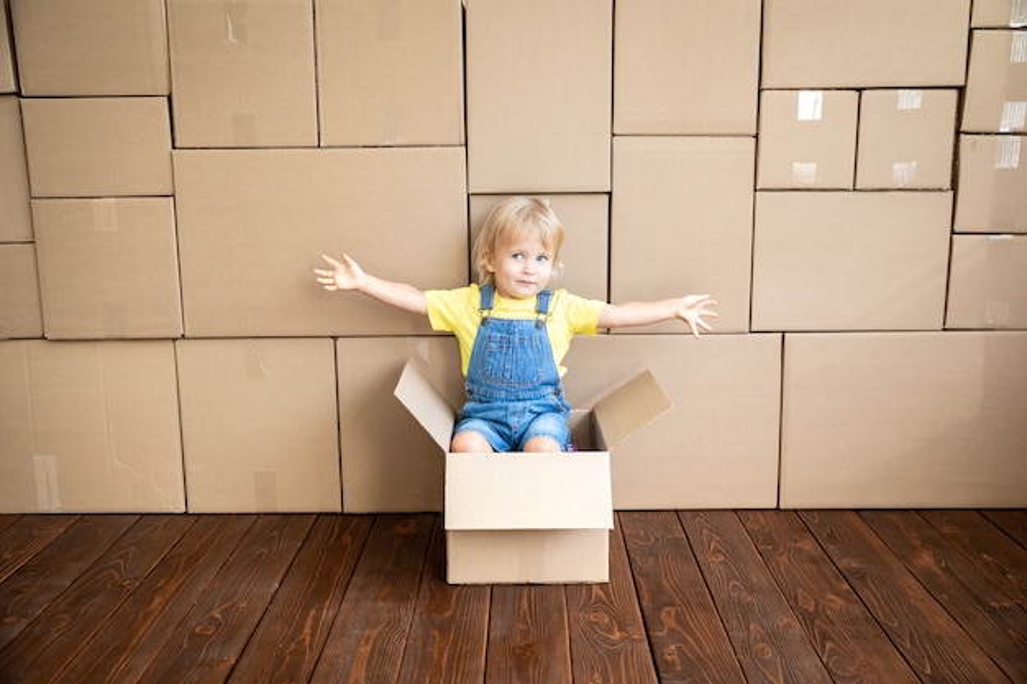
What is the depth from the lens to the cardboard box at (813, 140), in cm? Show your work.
Edge pixels: (758, 140), (856, 140)
Physical span parallel to the image plane ≈ 22.8 cm
Span in pixels = 856 − 758 = 98 px
Focal length ≈ 840 px
Distance from the camera = focal length × physical span / span in pixels = 840 × 22.8 / 98 = 195.4 cm
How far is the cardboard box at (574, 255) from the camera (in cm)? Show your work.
Edge pixels: (470, 246), (609, 246)
Physical span parallel to the image plane ≈ 32.6 cm
Span in pixels = 609 − 470 = 139 px
Distance from the camera = focal length × physical span / span in pixels = 840 × 32.6 / 139 = 197.0 cm
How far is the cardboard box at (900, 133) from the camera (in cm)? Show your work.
Edge pixels: (857, 139), (955, 139)
Physical span parallel to the image plane ≈ 22.7 cm
Span in pixels = 955 − 857 = 98 px
Distance from the camera = focal length × physical span / span in pixels = 840 × 22.7 / 98 = 194.6 cm
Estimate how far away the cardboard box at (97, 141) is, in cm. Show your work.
Edge pixels: (25, 147), (171, 146)
Physical span parallel to the image plane ≈ 33.6 cm
Span in pixels = √((171 − 25)² + (147 − 146)²) = 146 px
Distance from the camera = focal length × physical span / span in pixels = 840 × 33.6 / 146 = 193.3 cm
